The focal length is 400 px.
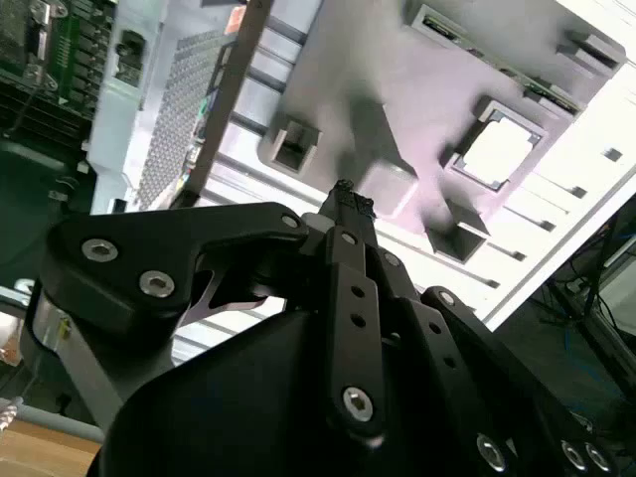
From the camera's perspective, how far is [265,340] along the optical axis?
0.249 ft

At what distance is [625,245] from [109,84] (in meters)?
1.448

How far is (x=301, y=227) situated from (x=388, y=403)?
58 mm

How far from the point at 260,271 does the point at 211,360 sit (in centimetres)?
4.3

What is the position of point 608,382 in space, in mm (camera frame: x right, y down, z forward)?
(1289, 642, 1718)

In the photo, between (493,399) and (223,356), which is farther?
(493,399)

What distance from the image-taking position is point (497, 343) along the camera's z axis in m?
0.104

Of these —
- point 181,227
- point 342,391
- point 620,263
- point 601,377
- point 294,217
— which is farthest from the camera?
point 601,377

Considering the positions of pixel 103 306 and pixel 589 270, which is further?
pixel 589 270

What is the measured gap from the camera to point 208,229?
94mm

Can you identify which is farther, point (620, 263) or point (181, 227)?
point (620, 263)

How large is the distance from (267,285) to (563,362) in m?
1.954

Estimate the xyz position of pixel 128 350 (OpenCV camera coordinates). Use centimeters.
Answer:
(-3.4, 2.0, 7.0)

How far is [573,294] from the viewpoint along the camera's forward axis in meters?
1.252

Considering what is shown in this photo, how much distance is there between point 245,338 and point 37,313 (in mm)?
41

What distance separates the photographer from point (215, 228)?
96 millimetres

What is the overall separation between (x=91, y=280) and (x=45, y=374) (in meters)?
0.031

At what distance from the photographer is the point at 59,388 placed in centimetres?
8.1

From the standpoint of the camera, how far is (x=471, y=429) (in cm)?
6.7

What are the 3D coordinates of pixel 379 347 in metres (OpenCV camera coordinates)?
(0.012, 0.022, 0.078)

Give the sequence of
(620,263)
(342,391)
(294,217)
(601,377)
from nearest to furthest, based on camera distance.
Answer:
(342,391)
(294,217)
(620,263)
(601,377)

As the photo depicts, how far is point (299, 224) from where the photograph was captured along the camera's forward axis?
0.379 ft

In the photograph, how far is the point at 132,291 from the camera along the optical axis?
69 millimetres
